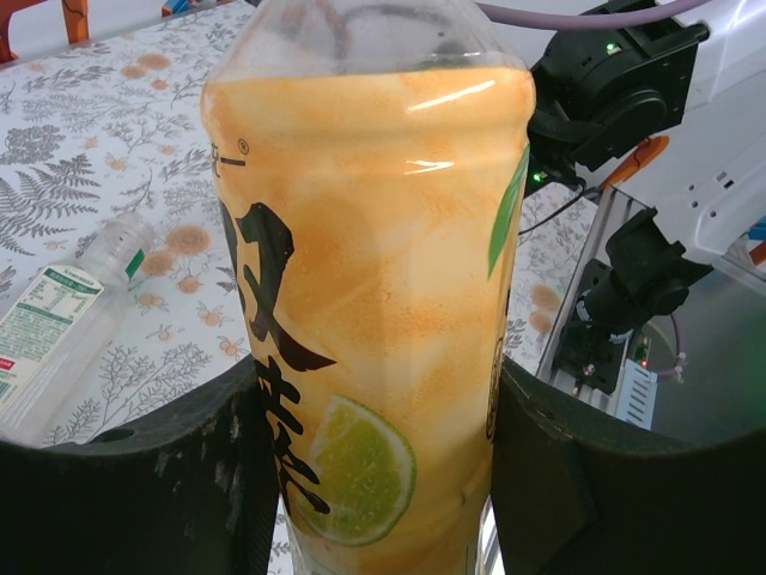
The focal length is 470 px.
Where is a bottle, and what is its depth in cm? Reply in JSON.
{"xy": [62, 322], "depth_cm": 32.9}
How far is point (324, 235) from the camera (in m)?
0.074
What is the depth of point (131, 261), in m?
0.395
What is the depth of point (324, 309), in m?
0.080
